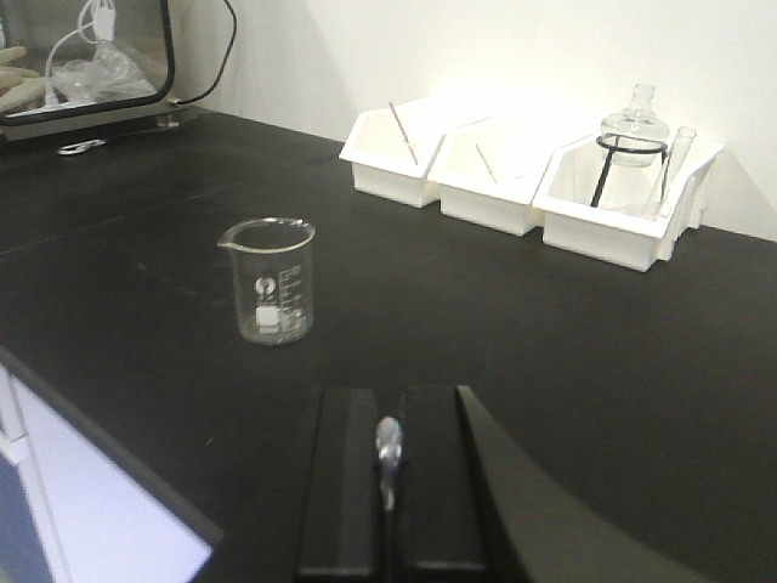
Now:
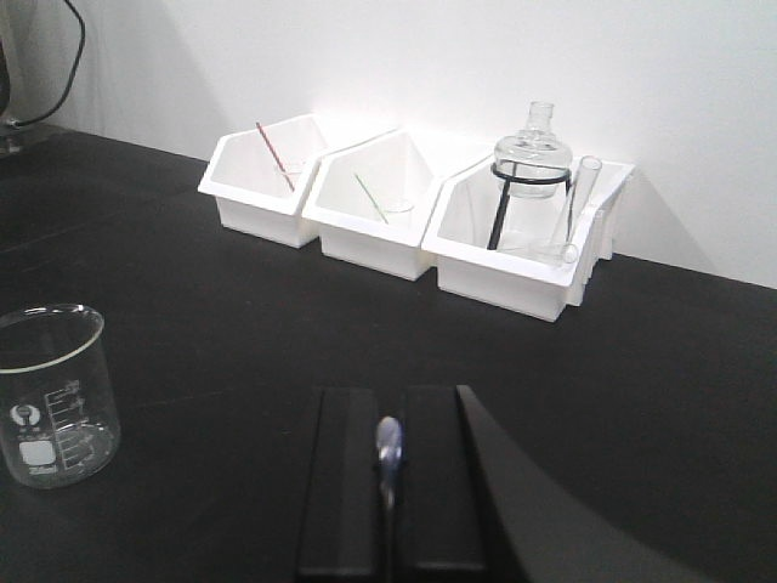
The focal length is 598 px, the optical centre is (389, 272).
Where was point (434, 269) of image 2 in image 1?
[539, 227]
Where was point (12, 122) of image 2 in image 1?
[175, 100]
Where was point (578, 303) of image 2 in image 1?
[667, 258]
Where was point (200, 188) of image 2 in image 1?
[342, 156]
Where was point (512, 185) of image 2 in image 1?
[615, 154]
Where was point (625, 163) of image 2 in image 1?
[716, 142]
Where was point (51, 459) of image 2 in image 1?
[275, 322]
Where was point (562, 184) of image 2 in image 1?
[659, 154]
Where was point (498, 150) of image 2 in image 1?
[604, 124]
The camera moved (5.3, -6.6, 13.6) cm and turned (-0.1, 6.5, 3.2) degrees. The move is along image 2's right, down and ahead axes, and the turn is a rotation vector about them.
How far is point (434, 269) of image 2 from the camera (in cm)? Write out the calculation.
In image 1: (539, 227)
Lens distortion: small
Corrected for the turn = (539, 227) rotated by (0.1, -6.5, -3.2) degrees = (466, 221)
Disparity in y = 221 - 269 = -48 px
Pixels from centre = 221 - 272 = -51 px
Depth = (focal length * move down - pixels from centre * move ahead) / disparity = (598 * (-6.6) - (-51) * 13.6) / (-48) = (-3946.8 - (-693.6)) / (-48) = -3253.2 / (-48) = 67.8 cm
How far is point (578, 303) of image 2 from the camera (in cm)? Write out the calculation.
In image 1: (667, 258)
Lens distortion: small
Corrected for the turn = (667, 258) rotated by (0.1, -6.5, -3.2) degrees = (587, 245)
Disparity in y = 245 - 303 = -58 px
Pixels from centre = 245 - 272 = -27 px
Depth = (focal length * move down - pixels from centre * move ahead) / disparity = (598 * (-6.6) - (-27) * 13.6) / (-58) = (-3946.8 - (-367.2)) / (-58) = -3579.6 / (-58) = 61.7 cm
